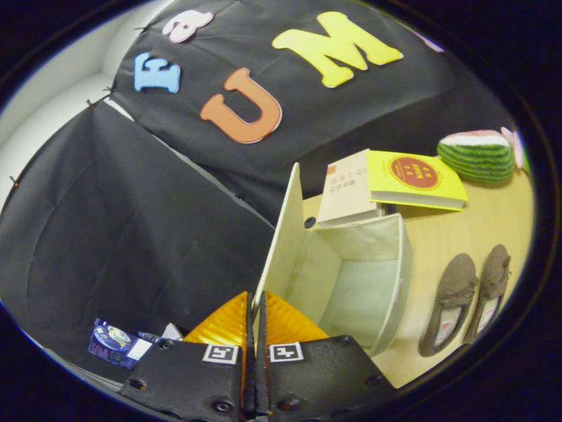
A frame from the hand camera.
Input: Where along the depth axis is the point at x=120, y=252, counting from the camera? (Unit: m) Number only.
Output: 0.664
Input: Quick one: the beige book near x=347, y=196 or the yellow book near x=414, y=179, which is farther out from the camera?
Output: beige book
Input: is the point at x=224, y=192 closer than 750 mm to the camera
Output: No.
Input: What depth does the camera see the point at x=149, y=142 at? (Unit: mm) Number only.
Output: 774
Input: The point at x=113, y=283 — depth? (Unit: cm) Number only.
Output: 61.0
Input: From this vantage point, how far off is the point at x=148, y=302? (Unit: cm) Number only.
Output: 70.5
